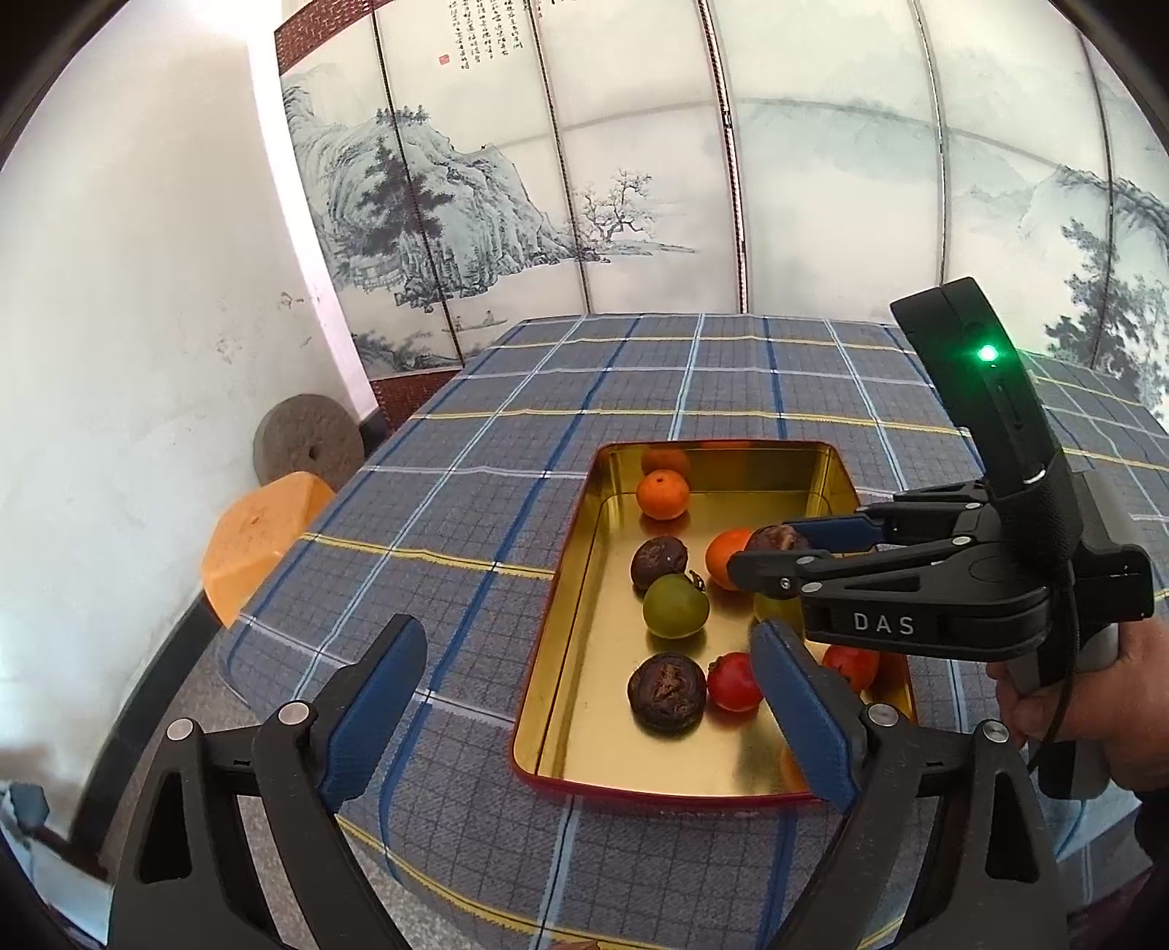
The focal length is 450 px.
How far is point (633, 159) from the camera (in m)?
0.86
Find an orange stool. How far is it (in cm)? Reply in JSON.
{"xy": [265, 522], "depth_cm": 71.6}
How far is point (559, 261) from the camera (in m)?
1.18
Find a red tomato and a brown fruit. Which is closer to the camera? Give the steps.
Red tomato: at (732, 684), depth ≈ 19.4 cm
Brown fruit: at (663, 555), depth ≈ 26.4 cm
Compare the depths: 19.4 < 26.4
Answer: red tomato
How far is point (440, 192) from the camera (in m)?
1.09
